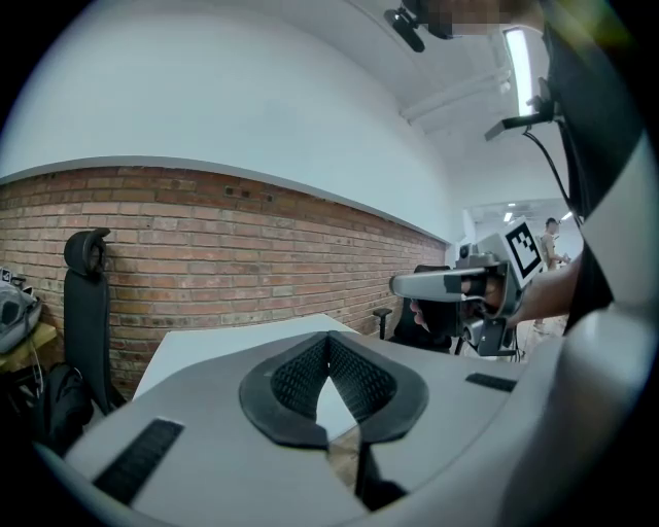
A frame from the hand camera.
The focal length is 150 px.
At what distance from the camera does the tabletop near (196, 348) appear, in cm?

The depth is 41.0 cm.

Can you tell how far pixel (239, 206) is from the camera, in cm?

It's about 62.4 cm away.

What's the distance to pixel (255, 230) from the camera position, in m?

0.676 m, roughly.

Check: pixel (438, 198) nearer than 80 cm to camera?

No

